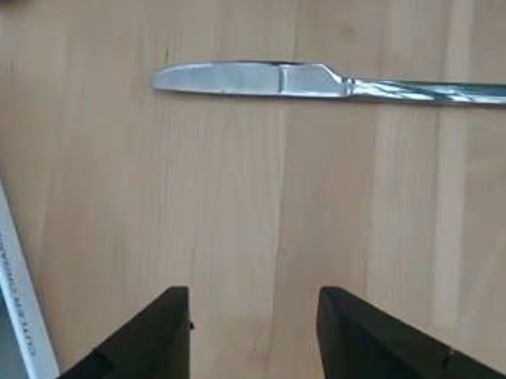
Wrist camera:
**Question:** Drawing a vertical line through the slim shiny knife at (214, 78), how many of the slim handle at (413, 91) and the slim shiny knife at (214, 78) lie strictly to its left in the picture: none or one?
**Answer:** None

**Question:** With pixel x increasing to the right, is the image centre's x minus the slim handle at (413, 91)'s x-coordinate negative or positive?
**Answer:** Negative

